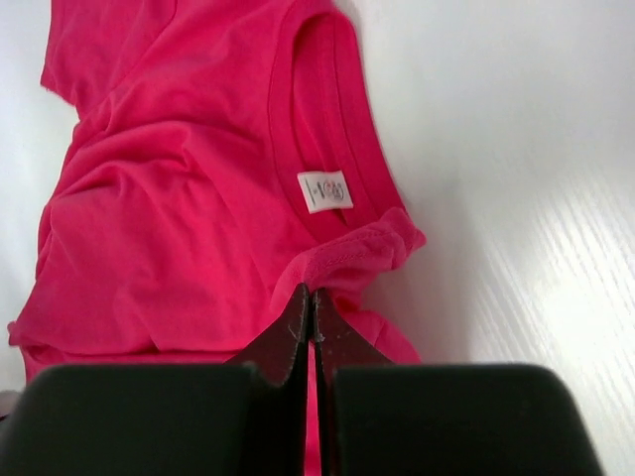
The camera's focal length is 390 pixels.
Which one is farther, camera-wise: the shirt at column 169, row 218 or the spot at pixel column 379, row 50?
the shirt at column 169, row 218
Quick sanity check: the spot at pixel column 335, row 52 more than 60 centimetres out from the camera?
no
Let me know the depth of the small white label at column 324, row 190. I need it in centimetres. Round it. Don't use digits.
twenty-five centimetres
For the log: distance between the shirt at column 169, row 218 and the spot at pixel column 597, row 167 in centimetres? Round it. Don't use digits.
twenty-eight centimetres
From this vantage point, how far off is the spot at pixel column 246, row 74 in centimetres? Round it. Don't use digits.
twenty-seven centimetres
